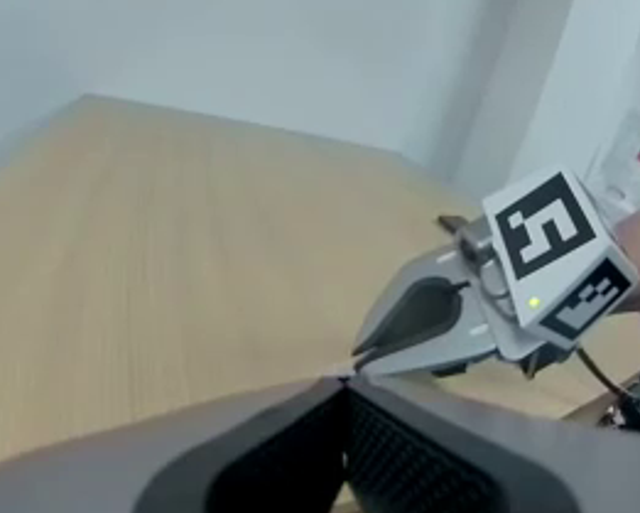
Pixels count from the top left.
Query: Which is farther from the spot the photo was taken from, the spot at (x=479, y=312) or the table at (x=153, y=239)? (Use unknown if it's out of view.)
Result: the table at (x=153, y=239)
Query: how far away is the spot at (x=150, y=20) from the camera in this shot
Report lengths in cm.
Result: 74.4 cm
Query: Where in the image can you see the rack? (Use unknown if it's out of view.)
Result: unknown
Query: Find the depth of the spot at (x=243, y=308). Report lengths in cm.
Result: 33.4 cm
